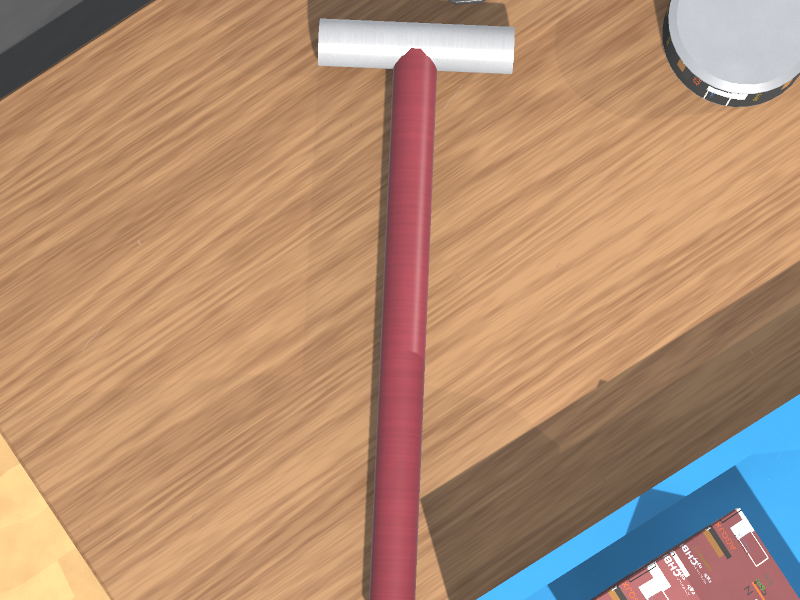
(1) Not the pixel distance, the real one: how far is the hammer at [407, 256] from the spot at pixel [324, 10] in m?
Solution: 0.160 meters.
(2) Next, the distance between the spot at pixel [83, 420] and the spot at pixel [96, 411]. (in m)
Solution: 0.009 meters.
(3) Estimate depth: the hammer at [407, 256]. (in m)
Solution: 1.127 meters.
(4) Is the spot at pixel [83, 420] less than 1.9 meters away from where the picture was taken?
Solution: Yes.
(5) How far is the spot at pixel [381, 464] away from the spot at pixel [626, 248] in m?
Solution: 0.187 meters.
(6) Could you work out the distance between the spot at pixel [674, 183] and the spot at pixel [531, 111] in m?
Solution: 0.091 meters.
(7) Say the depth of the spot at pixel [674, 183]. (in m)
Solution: 1.162 meters.
